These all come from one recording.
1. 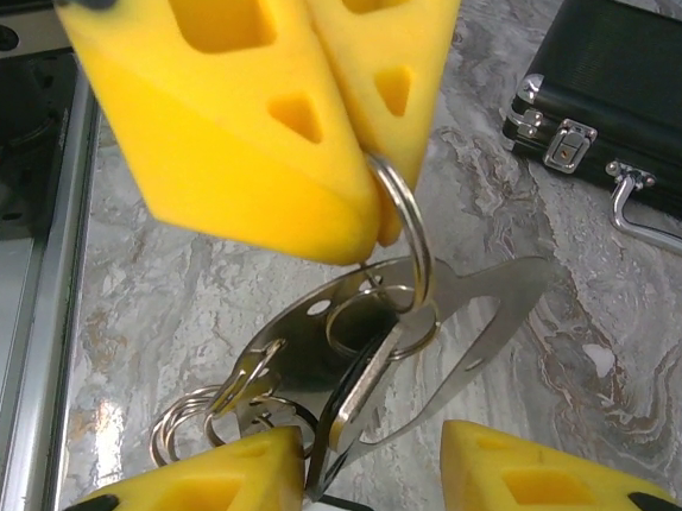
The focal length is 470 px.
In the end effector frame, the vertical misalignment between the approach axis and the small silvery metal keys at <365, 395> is 12 mm up.
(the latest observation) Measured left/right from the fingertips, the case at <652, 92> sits 214 mm right.
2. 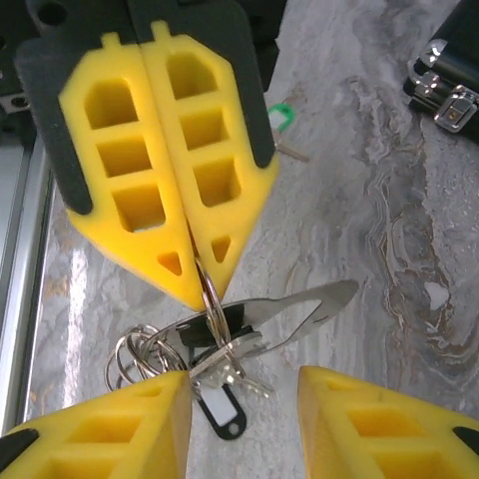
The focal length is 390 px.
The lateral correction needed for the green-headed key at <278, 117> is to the right.
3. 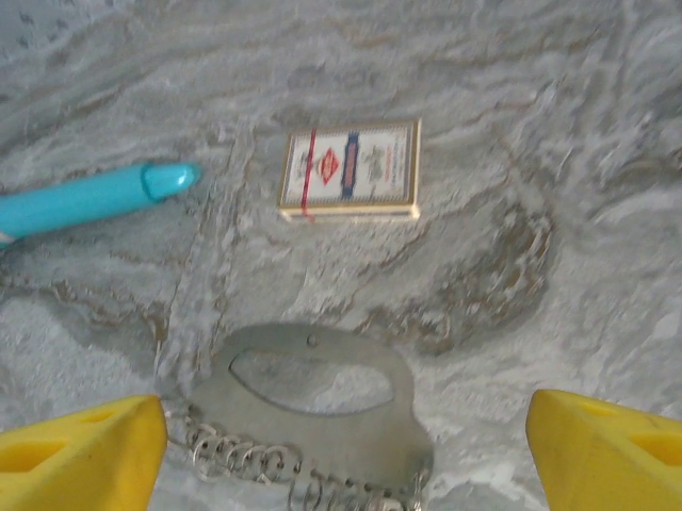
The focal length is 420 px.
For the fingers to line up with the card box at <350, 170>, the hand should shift 5 mm right.
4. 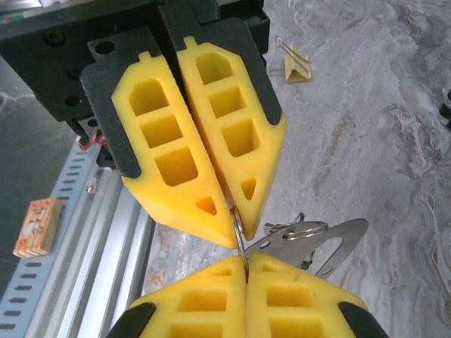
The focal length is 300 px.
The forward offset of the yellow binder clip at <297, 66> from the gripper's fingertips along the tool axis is 346 mm.
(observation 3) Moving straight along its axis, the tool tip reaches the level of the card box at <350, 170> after 188 mm.
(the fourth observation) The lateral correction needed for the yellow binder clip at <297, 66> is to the right.
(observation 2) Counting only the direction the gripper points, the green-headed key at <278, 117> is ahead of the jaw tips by 298 mm.
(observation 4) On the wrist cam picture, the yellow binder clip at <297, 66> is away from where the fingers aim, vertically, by 15 mm up.
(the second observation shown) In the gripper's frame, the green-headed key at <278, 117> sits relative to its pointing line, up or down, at 22 mm up.
